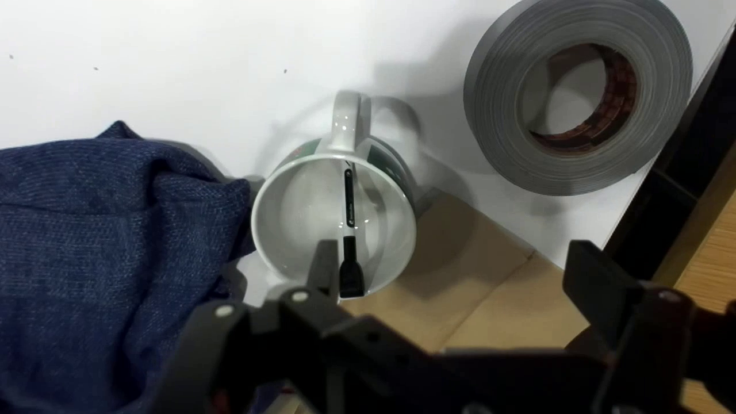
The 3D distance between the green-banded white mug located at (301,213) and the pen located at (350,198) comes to 5.0cm.
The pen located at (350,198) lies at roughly 34.9cm from the camera.
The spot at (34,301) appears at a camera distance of 35.5cm.
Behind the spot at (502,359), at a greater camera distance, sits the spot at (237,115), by 26.2cm.
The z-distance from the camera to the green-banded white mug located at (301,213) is 37.0cm.
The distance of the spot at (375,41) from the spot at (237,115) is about 13.1cm.
